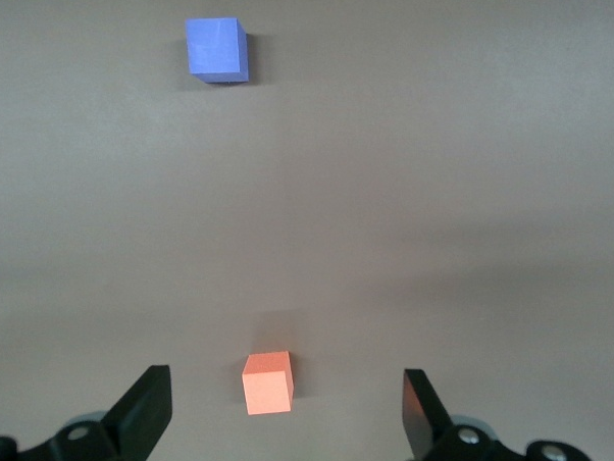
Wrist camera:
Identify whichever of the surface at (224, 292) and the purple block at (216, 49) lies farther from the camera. surface at (224, 292)
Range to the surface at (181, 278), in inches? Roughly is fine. 23
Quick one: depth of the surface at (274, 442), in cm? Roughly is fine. 63
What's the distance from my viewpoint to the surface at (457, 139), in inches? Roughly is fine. 21
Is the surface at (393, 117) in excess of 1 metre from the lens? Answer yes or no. no
